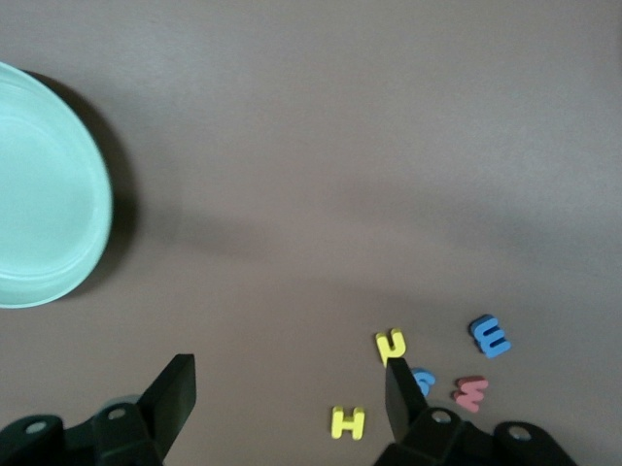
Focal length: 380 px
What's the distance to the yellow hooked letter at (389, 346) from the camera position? 34.6 cm.
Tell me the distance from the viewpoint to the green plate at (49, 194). 31.2 cm.
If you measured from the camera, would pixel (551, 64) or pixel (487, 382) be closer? Pixel (551, 64).
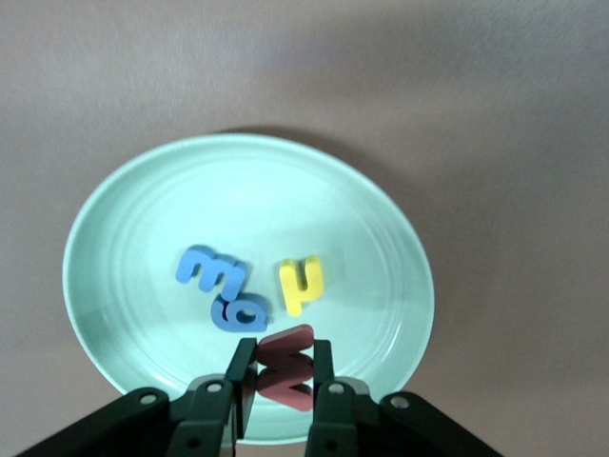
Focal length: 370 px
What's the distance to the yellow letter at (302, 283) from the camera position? 21.4 cm.
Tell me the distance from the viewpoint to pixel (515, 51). 16.8 cm.
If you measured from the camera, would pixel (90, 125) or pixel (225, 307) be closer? Pixel (90, 125).
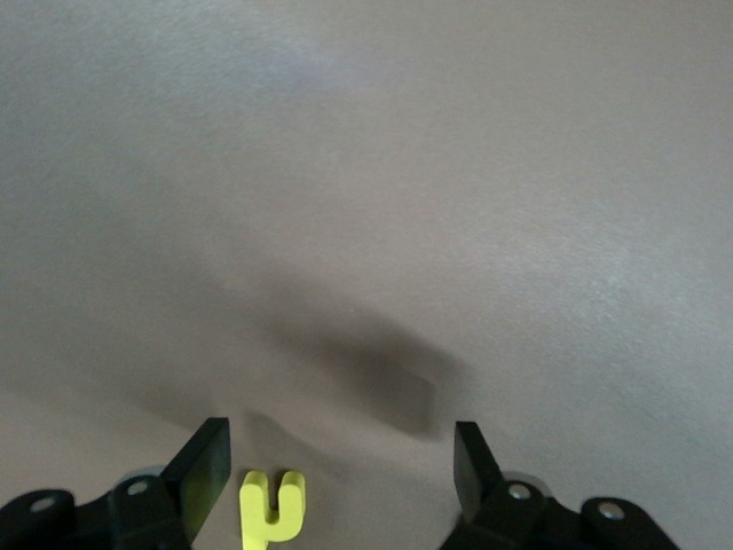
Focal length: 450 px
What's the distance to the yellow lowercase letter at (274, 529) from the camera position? 16.6 cm.
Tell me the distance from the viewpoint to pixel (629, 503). 10.0 cm.
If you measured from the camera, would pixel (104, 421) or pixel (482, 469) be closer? Pixel (482, 469).
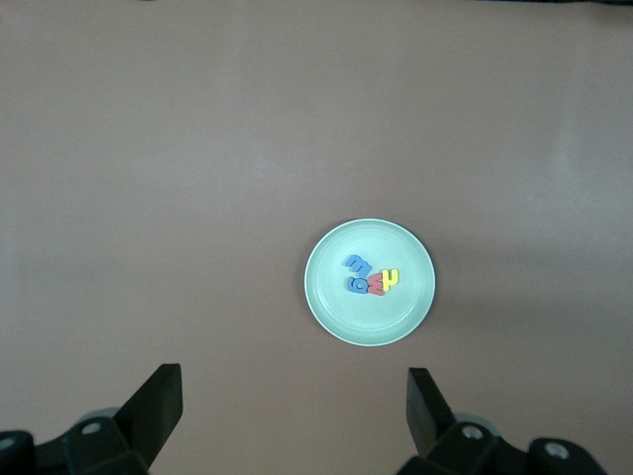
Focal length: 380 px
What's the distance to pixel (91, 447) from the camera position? 9.6 cm.
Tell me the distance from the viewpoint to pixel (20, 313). 68.1 cm.
